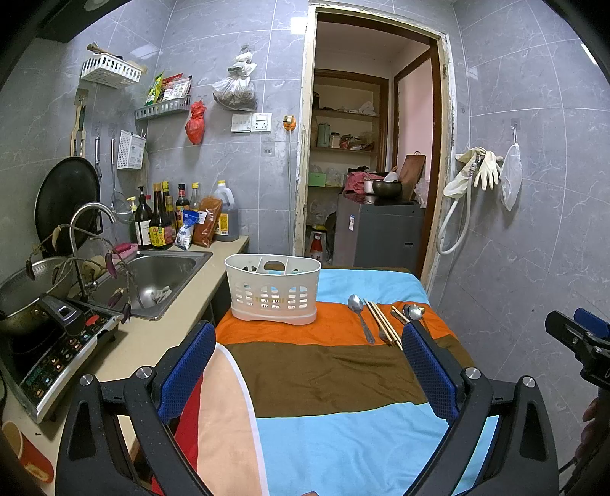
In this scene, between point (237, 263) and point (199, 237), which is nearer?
point (237, 263)

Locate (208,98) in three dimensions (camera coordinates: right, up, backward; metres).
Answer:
(-0.433, 0.706, -0.798)

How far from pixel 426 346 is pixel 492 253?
1047 millimetres

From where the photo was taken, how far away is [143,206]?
2.542 feet

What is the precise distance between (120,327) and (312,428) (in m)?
0.445

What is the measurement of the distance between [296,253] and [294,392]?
2.663 ft

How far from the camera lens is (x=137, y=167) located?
74.3cm

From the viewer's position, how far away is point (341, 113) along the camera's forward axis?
195.5 cm

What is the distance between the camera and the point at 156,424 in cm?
4.2

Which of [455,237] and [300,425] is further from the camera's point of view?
[455,237]

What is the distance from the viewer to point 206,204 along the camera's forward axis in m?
0.896

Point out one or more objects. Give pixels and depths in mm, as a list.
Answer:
- white caddy (272, 288): 435 mm

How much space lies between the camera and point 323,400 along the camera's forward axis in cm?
30.1

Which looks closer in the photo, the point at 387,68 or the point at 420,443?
the point at 420,443

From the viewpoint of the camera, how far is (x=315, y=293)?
1.541 ft

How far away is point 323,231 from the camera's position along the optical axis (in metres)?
2.160

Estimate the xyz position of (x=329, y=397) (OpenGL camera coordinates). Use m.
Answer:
(0.035, -0.209, -0.305)

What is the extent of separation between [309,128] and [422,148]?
3.325ft
